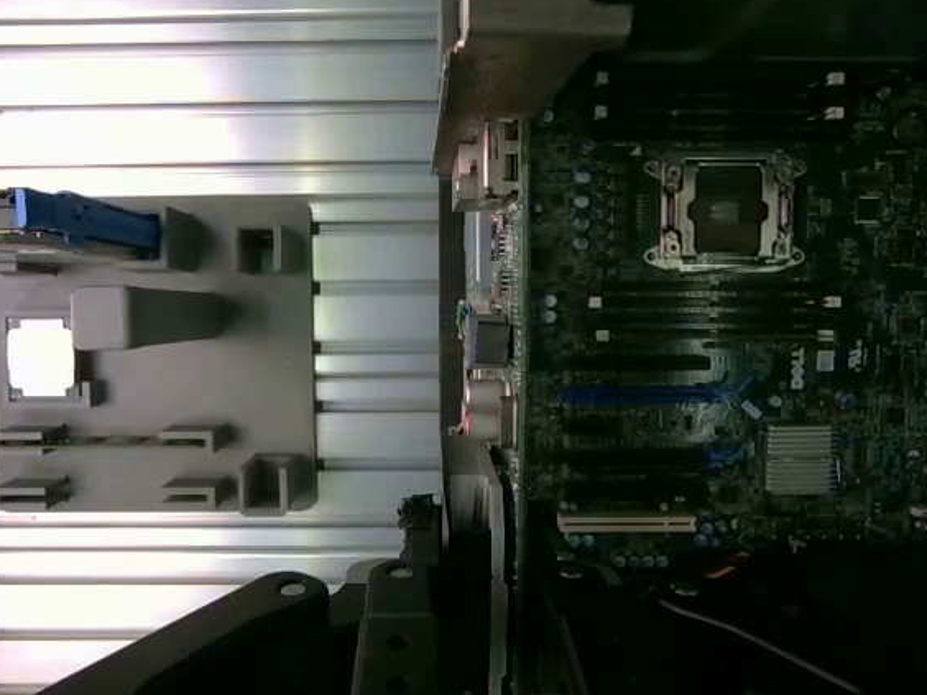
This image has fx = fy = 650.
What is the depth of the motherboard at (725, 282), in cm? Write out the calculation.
Real size ≈ 30.3 cm
Opposite edges: (719, 551), (731, 73)
Apparent size = sqrt((731 - 719)^2 + (551 - 73)^2) = 478 px
Depth = focal length * real size / apparent size = 650 * 30.3 / 478 = 41.2 cm
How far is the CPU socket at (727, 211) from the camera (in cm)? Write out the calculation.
Real size ≈ 8.3 cm
Opposite edges: (661, 211), (793, 211)
Apparent size = 793 - 661 = 132 px
Depth = focal length * real size / apparent size = 650 * 8.3 / 132 = 40.9 cm
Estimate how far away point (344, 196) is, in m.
0.428
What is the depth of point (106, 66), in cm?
42.7
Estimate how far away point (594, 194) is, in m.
0.407
